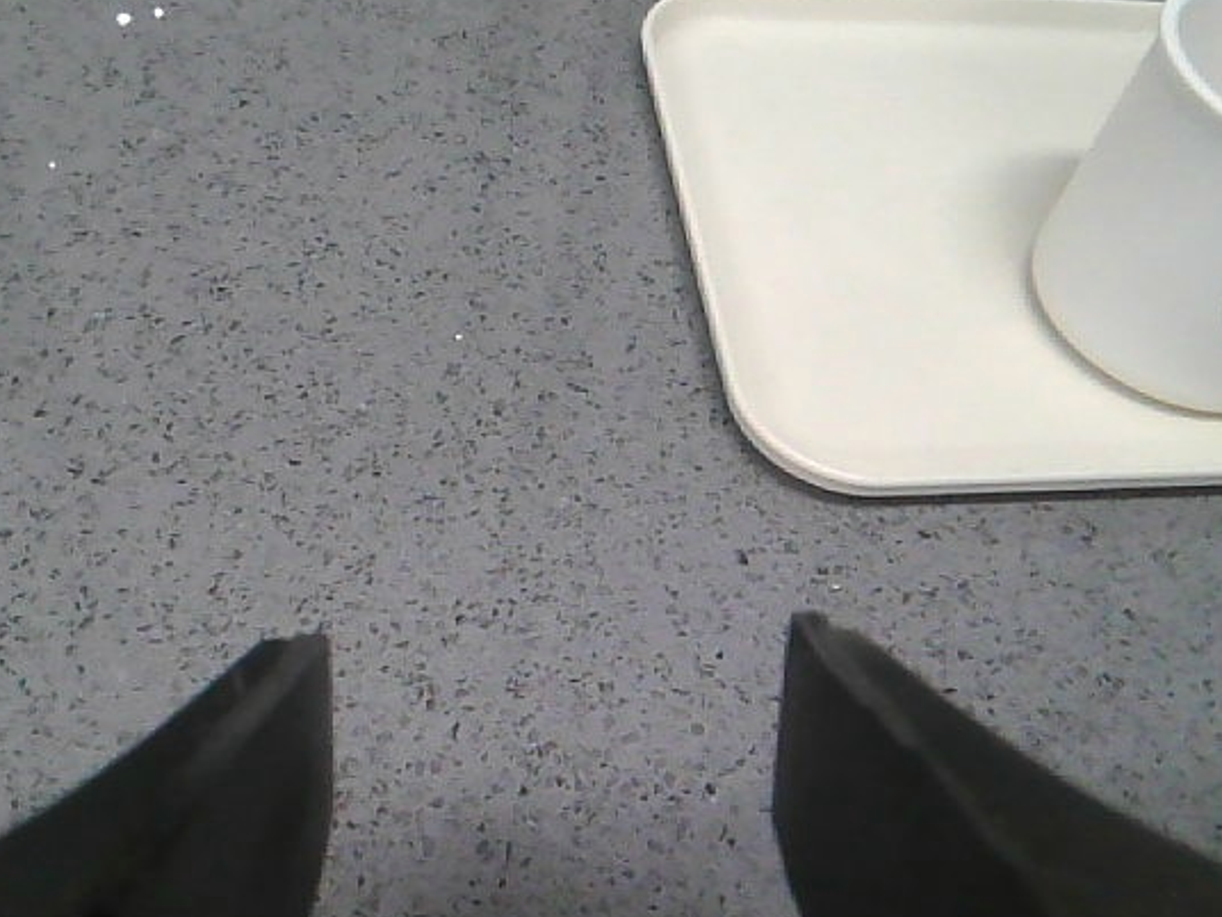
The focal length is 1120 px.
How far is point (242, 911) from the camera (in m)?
0.089
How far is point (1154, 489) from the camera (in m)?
0.310
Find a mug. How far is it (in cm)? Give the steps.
Position in the image: (1161, 242)
Edges: (1159, 30), (1159, 398)
Apparent size = 398 - 30 = 368 px
True size ~ 9.8 cm
Distance from the camera = focal length * true size / apparent size = 1120 * 9.8 / 368 = 29.8 cm
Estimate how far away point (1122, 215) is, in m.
0.296
